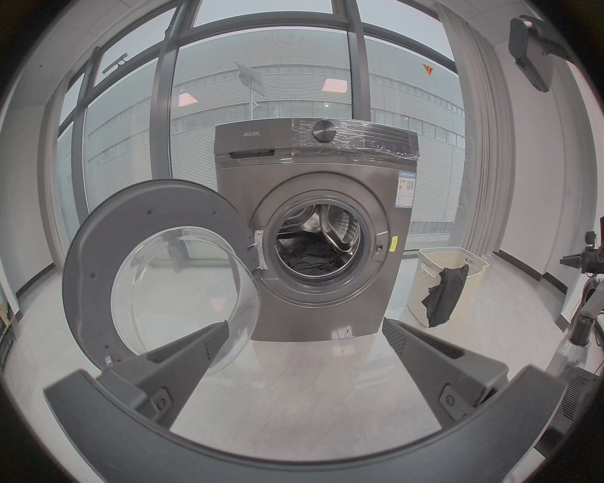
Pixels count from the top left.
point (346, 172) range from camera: 41 centimetres
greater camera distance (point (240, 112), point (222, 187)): point (240, 112)
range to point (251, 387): 46 centimetres
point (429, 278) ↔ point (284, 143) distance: 82 centimetres
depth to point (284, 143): 37 centimetres
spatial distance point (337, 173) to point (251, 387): 78 centimetres
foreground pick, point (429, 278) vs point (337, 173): point (337, 173)
